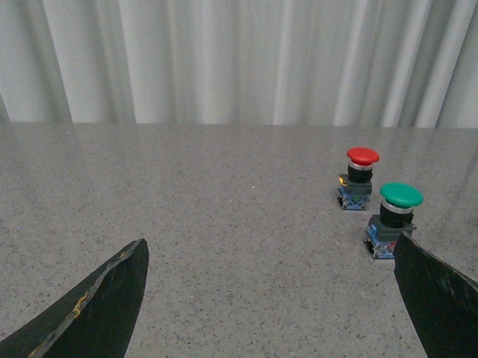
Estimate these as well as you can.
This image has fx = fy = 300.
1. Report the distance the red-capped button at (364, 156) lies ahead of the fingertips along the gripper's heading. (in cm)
Roughly 24 cm.
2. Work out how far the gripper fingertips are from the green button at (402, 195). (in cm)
Roughly 23 cm.
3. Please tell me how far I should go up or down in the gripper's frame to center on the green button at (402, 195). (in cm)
8 cm down.
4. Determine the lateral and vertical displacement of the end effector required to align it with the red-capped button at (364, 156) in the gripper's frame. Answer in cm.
14 cm to the right, 8 cm down.
